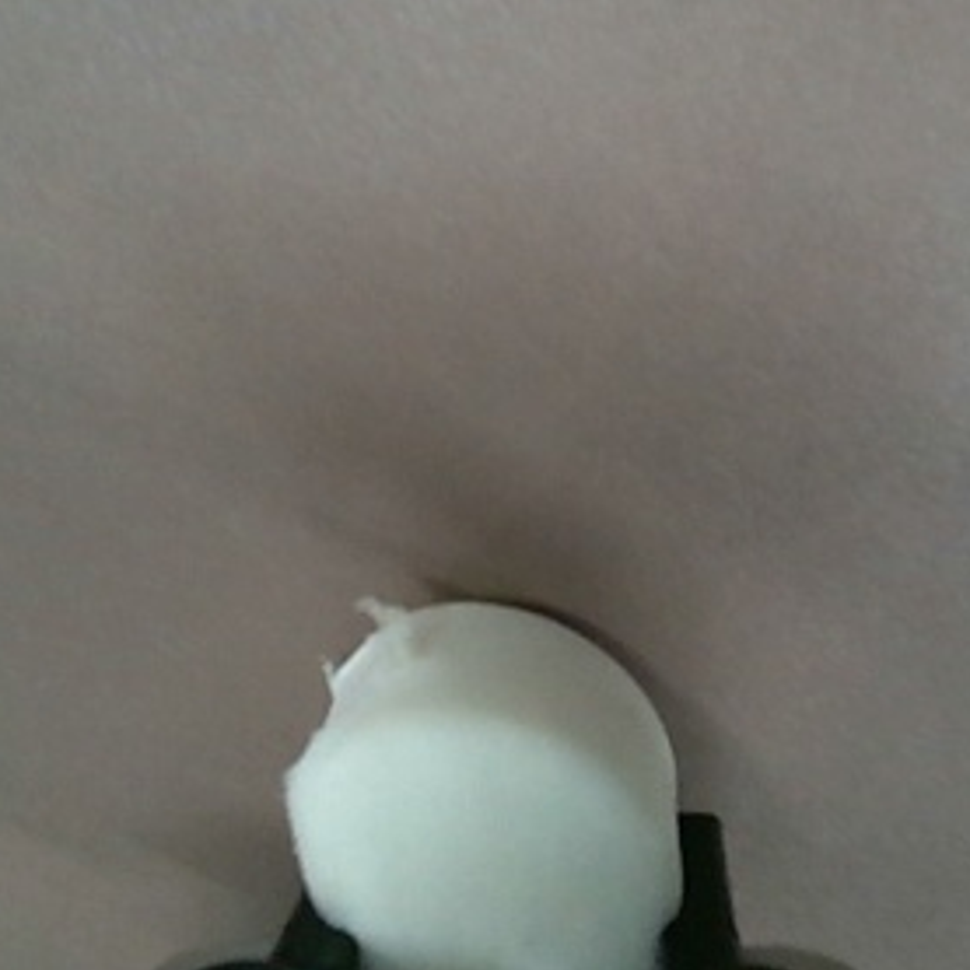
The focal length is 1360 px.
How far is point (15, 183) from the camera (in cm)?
14.1
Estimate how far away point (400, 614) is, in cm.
15.3
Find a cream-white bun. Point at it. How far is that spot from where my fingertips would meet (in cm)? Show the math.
Where the fingertips would meet: pixel (524, 945), depth ≈ 16.4 cm
Cream-white bun: pixel (495, 786), depth ≈ 12.7 cm
Ahead = object depth − fingertip depth = 12.7 − 16.4 = -3.7 cm
Right of the fingertips ≈ 0.0 cm
Down from the fingertips ≈ -2.9 cm
Straight-line distance = √(ahead² + right² + down²) = √((-3.7)² + 0.0² + (-2.9)²) = 4.7 cm
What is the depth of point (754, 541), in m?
0.155
